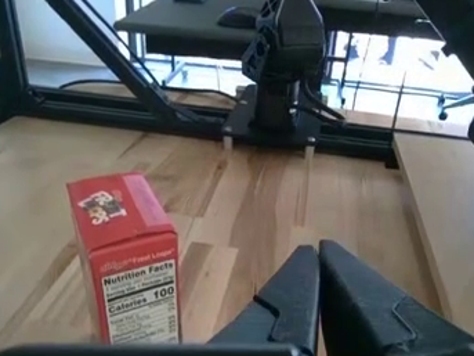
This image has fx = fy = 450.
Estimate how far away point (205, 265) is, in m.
0.38
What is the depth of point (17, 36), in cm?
58.3
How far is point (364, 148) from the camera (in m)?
0.59
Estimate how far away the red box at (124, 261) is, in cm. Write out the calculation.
Real size ≈ 4.4 cm
Opposite edges: (83, 269), (177, 252)
Size in the image = √((177 - 83)² + (269 - 252)²) = 96 px
Depth = focal length × real size / size in the image = 450 × 4.4 / 96 = 20.6 cm
